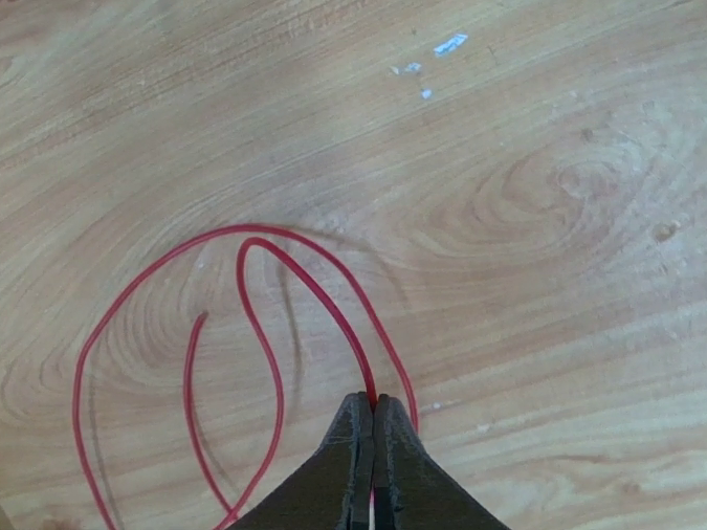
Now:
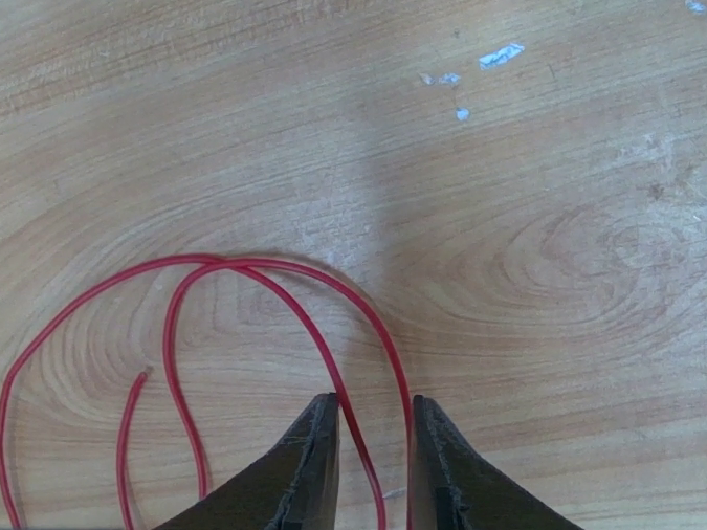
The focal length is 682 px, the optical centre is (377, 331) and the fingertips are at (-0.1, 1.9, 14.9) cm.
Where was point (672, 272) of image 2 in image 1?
[610, 198]
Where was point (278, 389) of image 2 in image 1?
[305, 337]
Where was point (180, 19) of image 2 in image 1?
[198, 48]
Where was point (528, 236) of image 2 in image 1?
[491, 183]
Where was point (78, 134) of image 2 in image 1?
[124, 149]
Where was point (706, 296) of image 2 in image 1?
[639, 214]
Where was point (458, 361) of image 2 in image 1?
[449, 294]
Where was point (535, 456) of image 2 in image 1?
[522, 366]
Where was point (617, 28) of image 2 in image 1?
[536, 12]
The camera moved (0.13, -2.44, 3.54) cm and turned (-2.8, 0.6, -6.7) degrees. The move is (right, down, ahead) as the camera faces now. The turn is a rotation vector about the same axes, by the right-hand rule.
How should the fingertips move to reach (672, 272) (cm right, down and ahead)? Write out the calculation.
Same point in image 1: (610, 198)
Lens distortion: small
Without the rotation = (610, 198) rotated by (2.8, -0.6, 6.7) degrees = (620, 192)
Parallax in y = 192 - 272 = -80 px
Pixels from centre = 192 - 331 = -139 px
Depth = (focal length * move down - pixels from centre * move ahead) / parallax = (682 * (-2.44) - (-139) * 3.54) / (-80) = (-1664.08 - (-492.06)) / (-80) = -1172.02 / (-80) = 14.7 cm
Right of the camera = (x - centre x) * depth / focal length = (672 - 377) * 14.7 / 682 = 6.4 cm
Down from the camera = (y - centre y) * depth / focal length = (272 - 331) * 14.7 / 682 = -1.3 cm
From the fingertips = (right, down, depth) - fingertips = (6.4, -1.3, 14.7) - (-0.1, 1.9, 14.9) = (6.5, -3.2, -0.2) cm
Between the fingers? no
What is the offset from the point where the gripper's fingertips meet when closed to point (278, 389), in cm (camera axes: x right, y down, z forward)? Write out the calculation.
Same point in image 1: (305, 337)
Lens distortion: small
Without the rotation = (305, 337) rotated by (2.8, -0.6, 6.7) degrees = (299, 295)
Parallax in y = 295 - 389 = -94 px
Pixels from centre = 295 - 331 = -36 px
Depth = (focal length * move down - pixels from centre * move ahead) / parallax = (682 * (-2.44) - (-36) * 3.54) / (-94) = (-1664.08 - (-127.44)) / (-94) = -1536.64 / (-94) = 16.3 cm
Right of the camera = (x - centre x) * depth / focal length = (278 - 377) * 16.3 / 682 = -2.4 cm
Down from the camera = (y - centre y) * depth / focal length = (389 - 331) * 16.3 / 682 = 1.4 cm
From the fingertips = (right, down, depth) - fingertips = (-2.4, 1.4, 16.3) - (-0.1, 1.9, 14.9) = (-2.3, -0.5, 1.4) cm
Between the fingers? maybe
